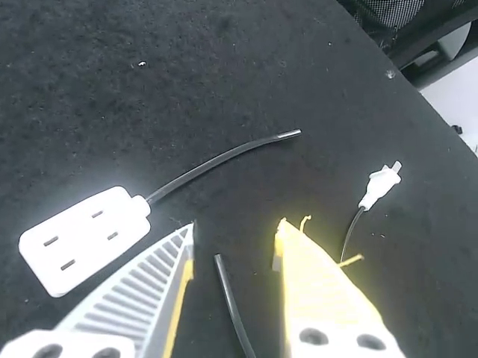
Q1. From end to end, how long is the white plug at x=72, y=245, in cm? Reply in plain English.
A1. End to end, the white plug at x=72, y=245 spans about 5.4 cm.

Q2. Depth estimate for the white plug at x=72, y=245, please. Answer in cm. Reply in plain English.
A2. The camera sees the white plug at x=72, y=245 at a depth of 13.8 cm.

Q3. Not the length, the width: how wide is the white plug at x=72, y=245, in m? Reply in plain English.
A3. To fit around the white plug at x=72, y=245, the fingers should spread 0.028 m.

